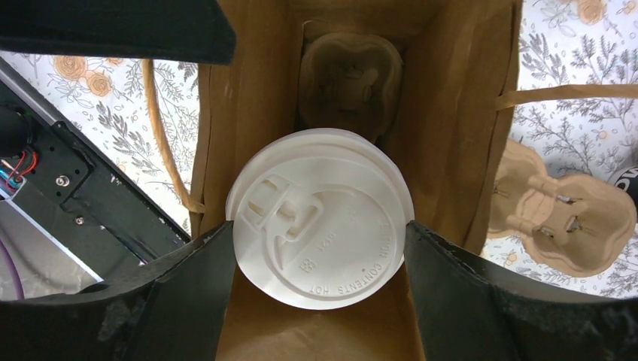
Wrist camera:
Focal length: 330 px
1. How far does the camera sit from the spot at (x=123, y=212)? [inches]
16.3 inches from the camera.
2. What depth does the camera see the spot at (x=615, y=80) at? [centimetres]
36.9 centimetres from the camera.
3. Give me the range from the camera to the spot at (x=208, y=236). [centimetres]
Roughly 11.6 centimetres.
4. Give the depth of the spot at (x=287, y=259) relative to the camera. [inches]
Its depth is about 5.9 inches.
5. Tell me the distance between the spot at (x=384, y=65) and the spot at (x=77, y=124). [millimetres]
Just about 377 millimetres.
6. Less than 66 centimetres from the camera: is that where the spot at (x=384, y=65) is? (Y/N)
Y
